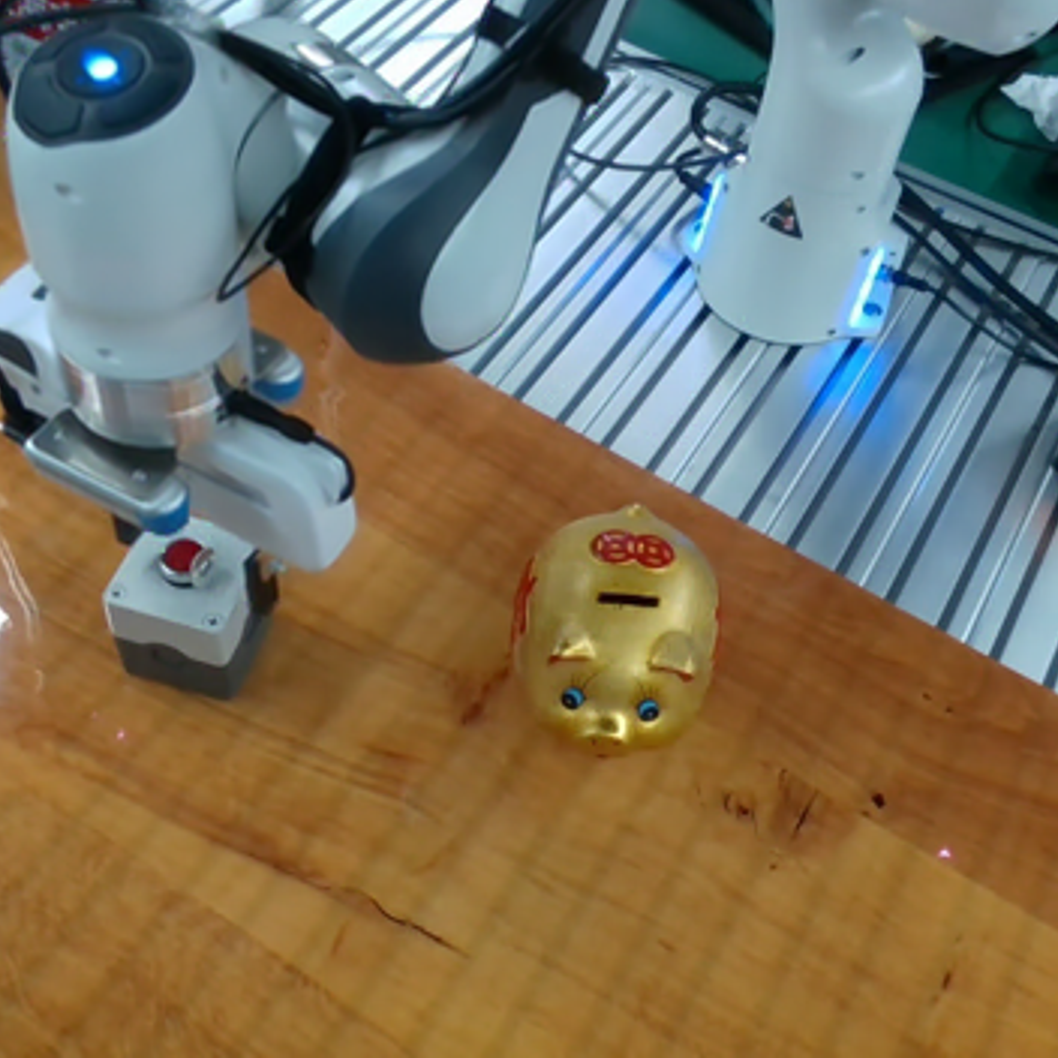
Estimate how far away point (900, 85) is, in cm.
96.1
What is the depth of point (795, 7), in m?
0.933
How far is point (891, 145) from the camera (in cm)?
99.6
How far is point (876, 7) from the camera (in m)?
0.965
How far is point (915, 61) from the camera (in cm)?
97.5
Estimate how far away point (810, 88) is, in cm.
95.9
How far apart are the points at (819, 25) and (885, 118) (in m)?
0.082
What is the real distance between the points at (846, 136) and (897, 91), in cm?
4.6
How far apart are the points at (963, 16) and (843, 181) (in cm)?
17.5
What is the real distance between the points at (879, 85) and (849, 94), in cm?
2.3
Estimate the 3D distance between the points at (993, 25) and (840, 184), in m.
0.186
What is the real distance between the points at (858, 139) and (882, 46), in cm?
6.5
